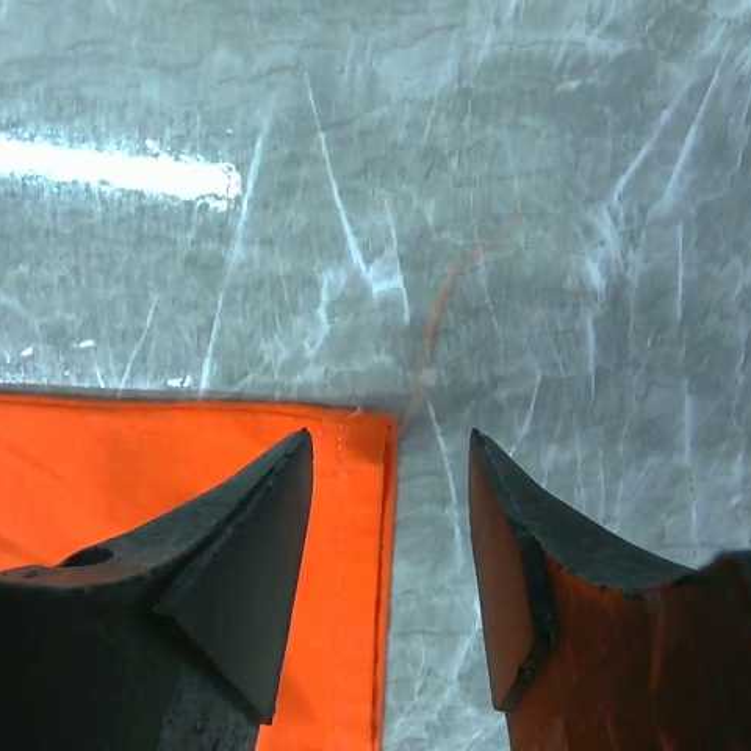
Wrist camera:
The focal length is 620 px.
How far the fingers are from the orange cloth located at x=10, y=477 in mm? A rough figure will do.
Looks like 125 mm.
